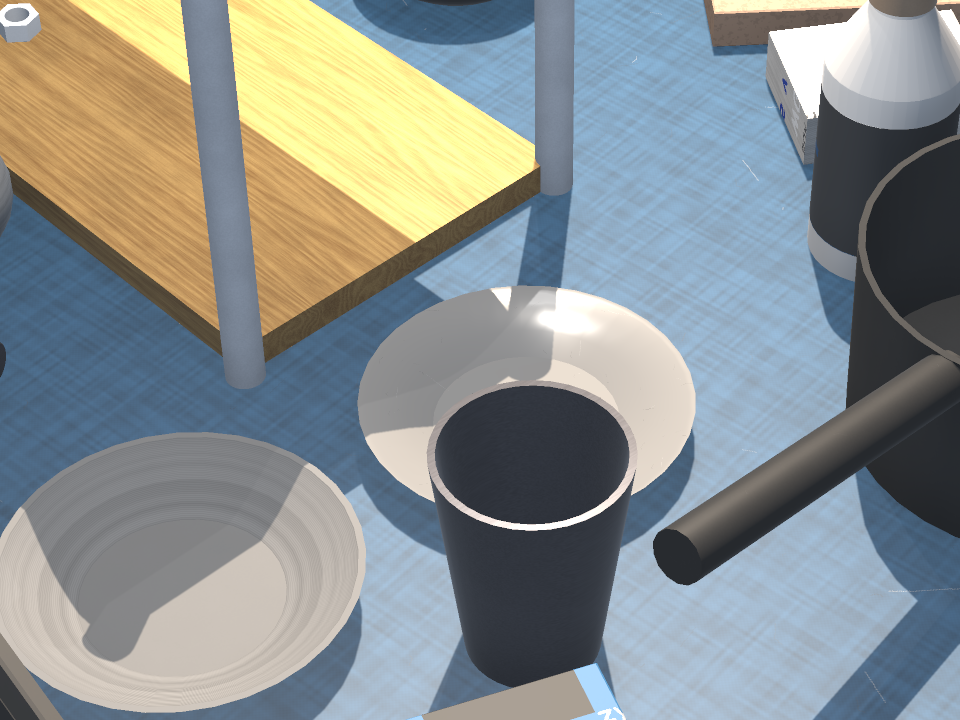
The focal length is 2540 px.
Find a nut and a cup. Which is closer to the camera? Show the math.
Nut: pixel (19, 22), depth ≈ 128.0 cm
Cup: pixel (532, 476), depth ≈ 99.6 cm
Comparison: 99.6 < 128.0
Closer to the camera: cup
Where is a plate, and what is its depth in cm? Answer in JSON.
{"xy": [179, 572], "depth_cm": 103.7}
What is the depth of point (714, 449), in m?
1.089
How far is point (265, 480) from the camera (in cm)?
105.8
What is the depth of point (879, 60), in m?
1.091
